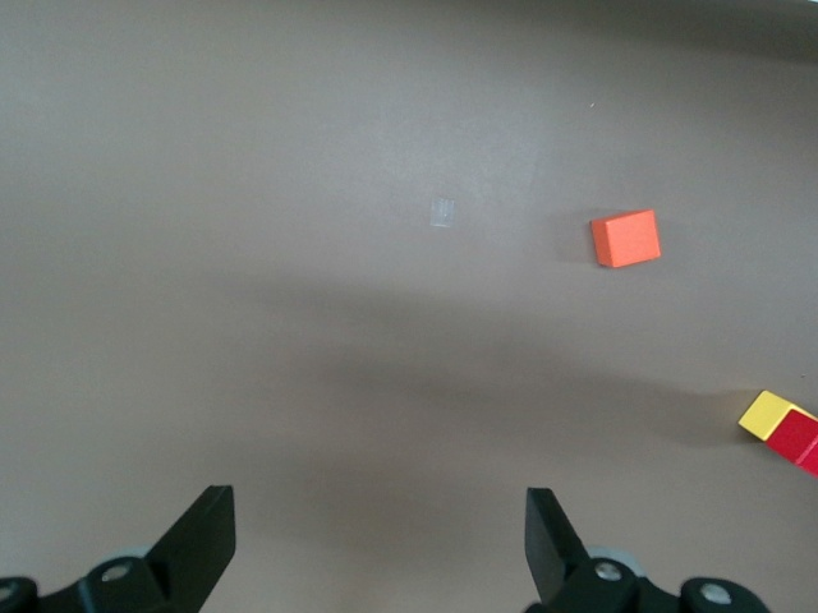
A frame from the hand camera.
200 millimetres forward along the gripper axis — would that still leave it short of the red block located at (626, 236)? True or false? true
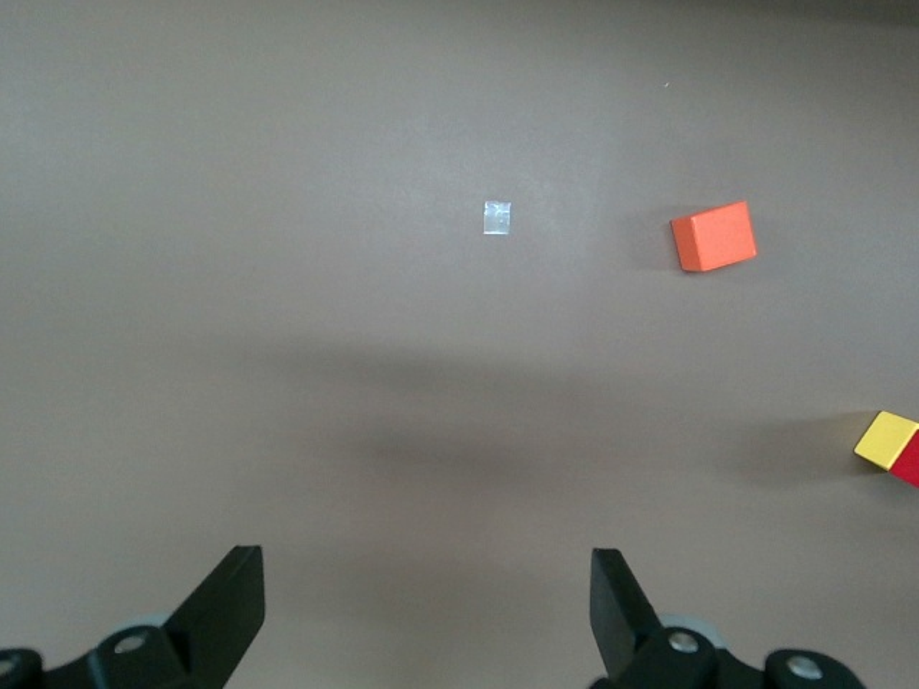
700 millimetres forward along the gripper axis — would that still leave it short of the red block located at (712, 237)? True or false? false
